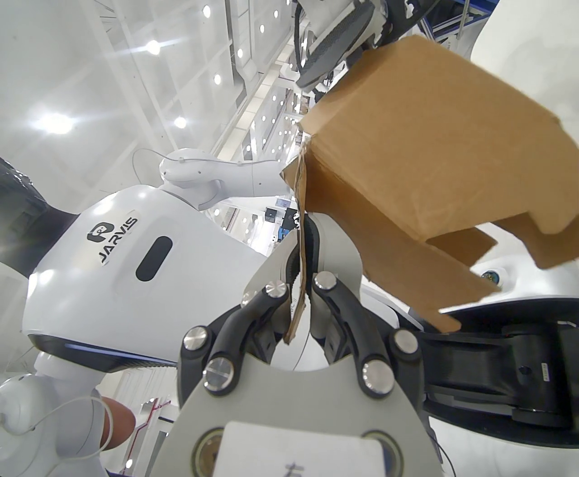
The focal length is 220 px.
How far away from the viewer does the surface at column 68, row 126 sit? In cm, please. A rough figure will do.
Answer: 292cm
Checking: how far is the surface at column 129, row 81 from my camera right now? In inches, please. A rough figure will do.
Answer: 135in
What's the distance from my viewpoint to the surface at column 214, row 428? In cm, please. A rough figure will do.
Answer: 5cm
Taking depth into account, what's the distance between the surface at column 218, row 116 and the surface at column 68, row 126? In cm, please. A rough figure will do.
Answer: 326cm
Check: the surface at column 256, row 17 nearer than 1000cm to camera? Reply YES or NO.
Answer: YES
